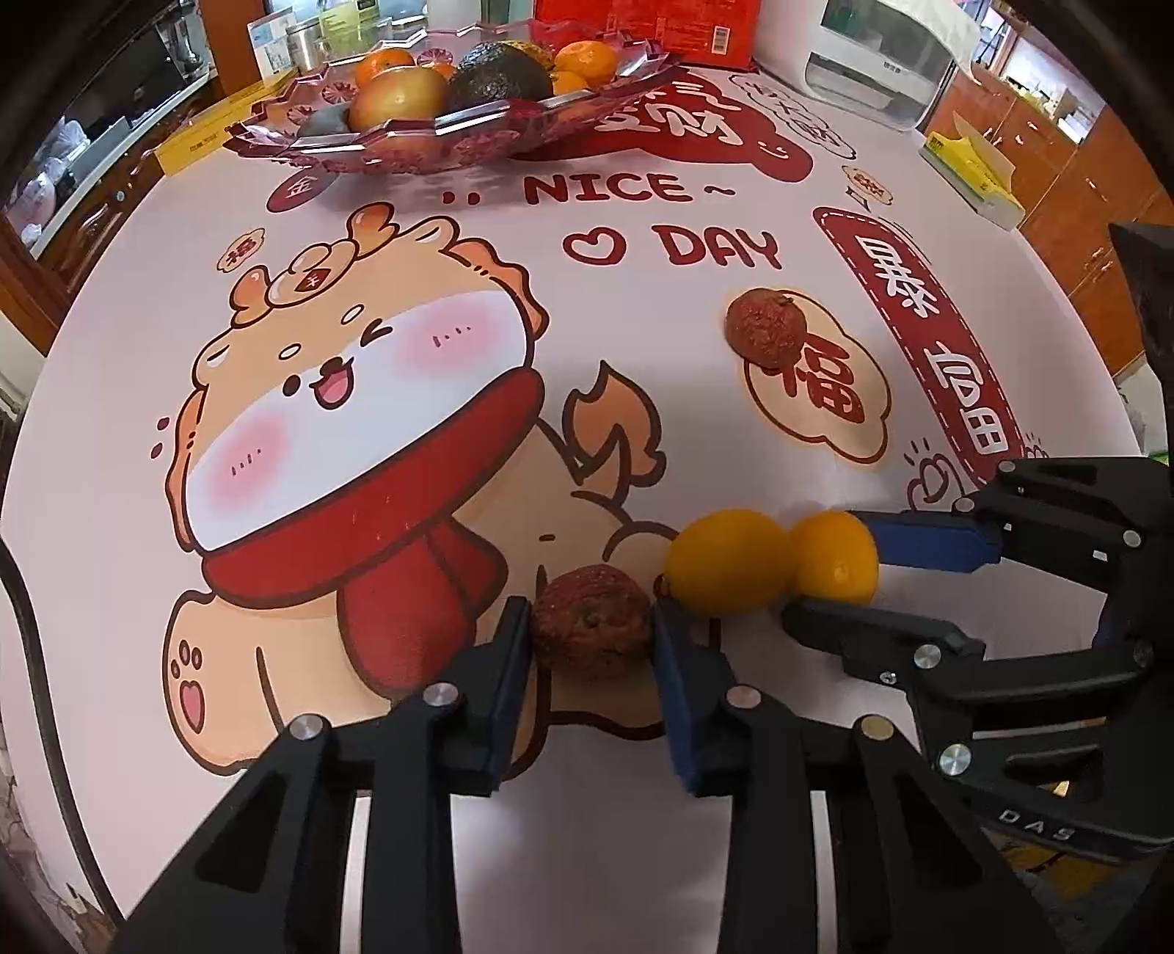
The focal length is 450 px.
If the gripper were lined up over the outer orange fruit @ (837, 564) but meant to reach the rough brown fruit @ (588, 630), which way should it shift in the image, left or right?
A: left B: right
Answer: A
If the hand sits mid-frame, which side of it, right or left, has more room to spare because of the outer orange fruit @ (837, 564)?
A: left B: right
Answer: A
